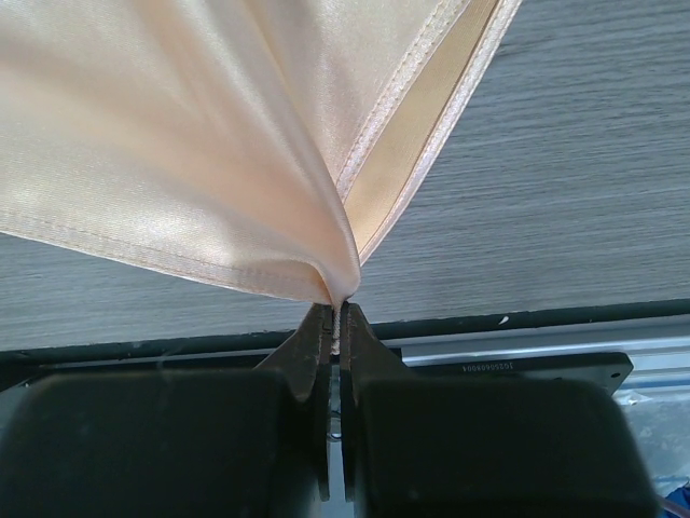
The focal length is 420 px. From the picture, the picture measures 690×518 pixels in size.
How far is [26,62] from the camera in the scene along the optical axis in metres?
0.140

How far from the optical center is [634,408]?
0.344 meters

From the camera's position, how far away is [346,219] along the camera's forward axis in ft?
0.561

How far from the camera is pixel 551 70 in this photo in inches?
5.84

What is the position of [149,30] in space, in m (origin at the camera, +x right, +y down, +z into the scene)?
(-0.063, -0.072, 0.133)

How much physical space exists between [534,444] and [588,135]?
17.1 centimetres

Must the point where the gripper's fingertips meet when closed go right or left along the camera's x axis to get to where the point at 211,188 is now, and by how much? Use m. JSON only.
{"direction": "left", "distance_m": 0.054}

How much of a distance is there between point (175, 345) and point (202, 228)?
0.115m

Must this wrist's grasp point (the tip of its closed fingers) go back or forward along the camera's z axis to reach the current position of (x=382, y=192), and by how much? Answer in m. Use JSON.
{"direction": "forward", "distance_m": 0.029}

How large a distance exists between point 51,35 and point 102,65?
0.016m

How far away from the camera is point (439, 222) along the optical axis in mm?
198

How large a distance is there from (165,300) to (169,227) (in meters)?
0.056

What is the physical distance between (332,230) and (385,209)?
29 millimetres

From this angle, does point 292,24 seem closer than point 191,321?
Yes

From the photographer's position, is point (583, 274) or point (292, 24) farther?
point (583, 274)

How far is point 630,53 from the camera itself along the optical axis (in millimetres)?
145

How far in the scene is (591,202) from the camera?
0.192 metres

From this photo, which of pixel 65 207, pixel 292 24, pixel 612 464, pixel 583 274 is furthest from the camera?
pixel 583 274

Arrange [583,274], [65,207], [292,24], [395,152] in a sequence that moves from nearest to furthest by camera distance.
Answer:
[292,24] < [395,152] < [65,207] < [583,274]

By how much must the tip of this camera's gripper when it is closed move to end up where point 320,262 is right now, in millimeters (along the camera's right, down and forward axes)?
(-7, -16, 17)

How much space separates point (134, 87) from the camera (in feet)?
0.485

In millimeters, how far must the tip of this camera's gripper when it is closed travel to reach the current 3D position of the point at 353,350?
54

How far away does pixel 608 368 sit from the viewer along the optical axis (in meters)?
0.288

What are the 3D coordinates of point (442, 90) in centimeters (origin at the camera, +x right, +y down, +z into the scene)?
(3.4, -6.0, 14.9)

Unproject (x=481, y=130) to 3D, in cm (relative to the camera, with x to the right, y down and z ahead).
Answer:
(5.2, -5.0, 16.4)

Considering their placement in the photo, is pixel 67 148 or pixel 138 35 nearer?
pixel 138 35

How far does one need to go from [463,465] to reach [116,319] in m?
0.255
